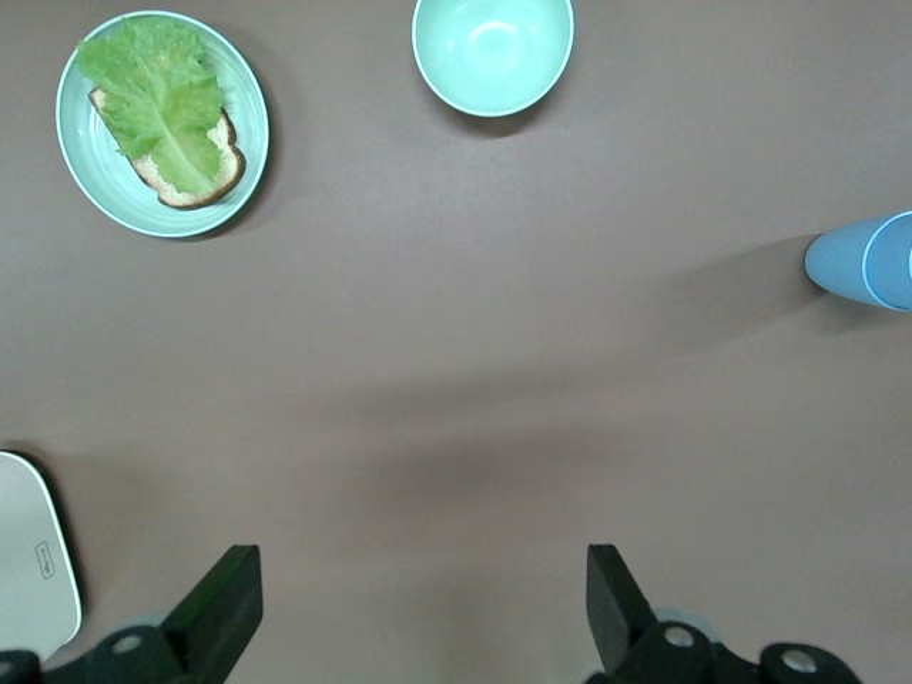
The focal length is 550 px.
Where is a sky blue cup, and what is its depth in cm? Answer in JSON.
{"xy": [859, 260], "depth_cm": 42.8}
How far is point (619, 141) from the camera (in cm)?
51.8
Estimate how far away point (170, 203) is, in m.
0.523
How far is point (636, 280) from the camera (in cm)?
53.8
